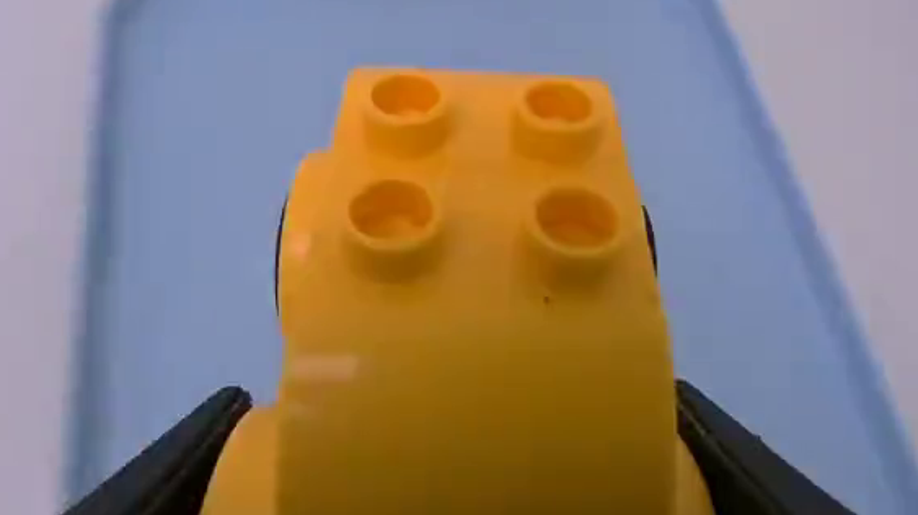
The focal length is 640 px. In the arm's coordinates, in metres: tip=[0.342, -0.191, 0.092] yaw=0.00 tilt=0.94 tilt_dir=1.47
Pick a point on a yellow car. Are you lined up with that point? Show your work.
Yellow car: pixel (476, 310)
Going straight down, the gripper lands at: (458, 421)
Offset right in the picture ≈ -0.003 m
Offset up in the picture ≈ 0.005 m
Picture right, in the arm's axes = (cos(yaw), sin(yaw)) = (cos(0.00), sin(0.00)) = (1.000, 0.000)
Picture up, in the arm's axes = (-sin(yaw), cos(yaw)) = (0.000, 1.000)
Move = offset right × picture right + offset up × picture up = -0.003 × (1.000, 0.000) + 0.005 × (0.000, 1.000) = (-0.003, 0.005) m
New position = tip + move = (0.342, -0.191) + (-0.003, 0.005) = (0.339, -0.186) m
Length of the move = √((-0.003)² + 0.005²) = 0.006 m
Lined up (within 0.02 m)? 0.006 < 0.02, so yes
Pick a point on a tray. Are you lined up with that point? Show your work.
Tray: pixel (222, 114)
Going straight down, the gripper lands at: (458, 421)
Offset right in the picture ≈ -0.079 m
Offset up in the picture ≈ 0.136 m
Picture right, in the arm's axes = (cos(yaw), sin(yaw)) = (cos(0.00), sin(0.00)) = (1.000, 0.000)
Picture up, in the arm's axes = (-sin(yaw), cos(yaw)) = (0.000, 1.000)
Move = offset right × picture right + offset up × picture up = -0.079 × (1.000, 0.000) + 0.136 × (0.000, 1.000) = (-0.079, 0.136) m
New position = tip + move = (0.342, -0.191) + (-0.079, 0.136) = (0.263, -0.055) m
Length of the move = √((-0.079)² + 0.136²) = 0.157 m
Lined up (within 0.02 m)? 0.157 ≥ 0.02, so no
